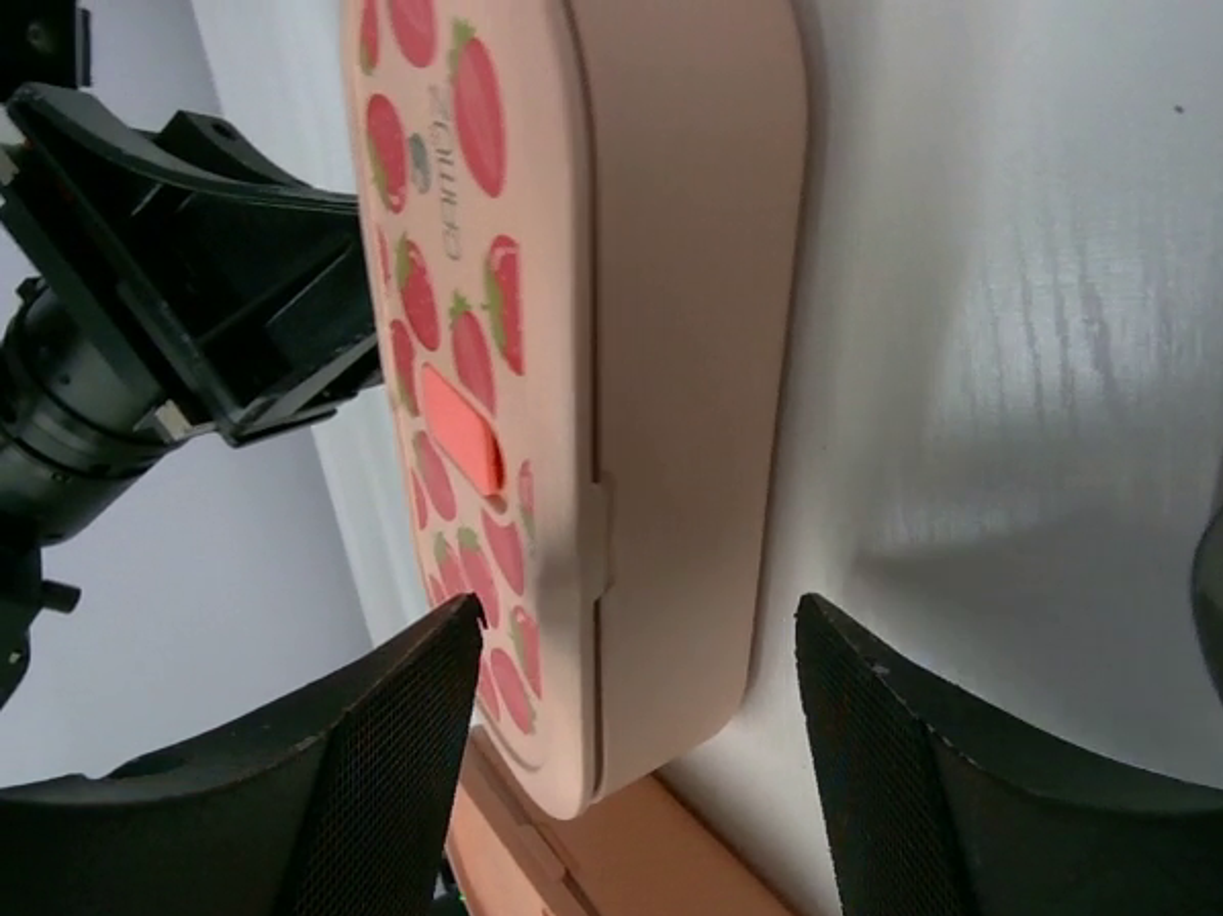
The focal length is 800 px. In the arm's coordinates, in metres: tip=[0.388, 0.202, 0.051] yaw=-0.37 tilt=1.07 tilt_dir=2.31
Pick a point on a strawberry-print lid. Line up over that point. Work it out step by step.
Strawberry-print lid: pixel (465, 86)
Spot straight below the gripper: (634, 606)
Offset right in the picture ~ -0.026 m
Offset up in the picture ~ 0.086 m
Picture right, in the arm's axes = (cos(yaw), sin(yaw)) = (cos(-0.37), sin(-0.37)) = (0.932, -0.362)
Picture up, in the arm's axes = (-sin(yaw), cos(yaw)) = (0.362, 0.932)
Move = offset right * picture right + offset up * picture up = -0.026 * (0.932, -0.362) + 0.086 * (0.362, 0.932) = (0.007, 0.090) m
Target = tip + move = (0.388, 0.202) + (0.007, 0.090) = (0.395, 0.292) m
Length of the move = sqrt(0.007**2 + 0.090**2) = 0.090 m
Lined up already (within 0.02 m)? 0.090 >= 0.02, so no
